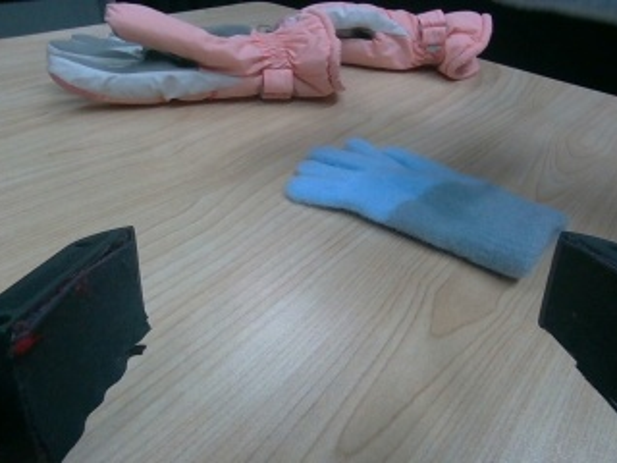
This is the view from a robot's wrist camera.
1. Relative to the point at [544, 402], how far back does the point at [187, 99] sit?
I'd say 158 millimetres.
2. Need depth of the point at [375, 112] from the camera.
319 millimetres.
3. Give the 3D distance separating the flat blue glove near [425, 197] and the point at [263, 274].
Best guess: 90 millimetres.
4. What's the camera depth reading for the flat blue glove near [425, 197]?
208 millimetres or so.
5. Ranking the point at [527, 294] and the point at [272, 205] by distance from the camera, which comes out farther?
The point at [272, 205] is farther.
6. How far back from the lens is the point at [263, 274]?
The depth is 176 millimetres.
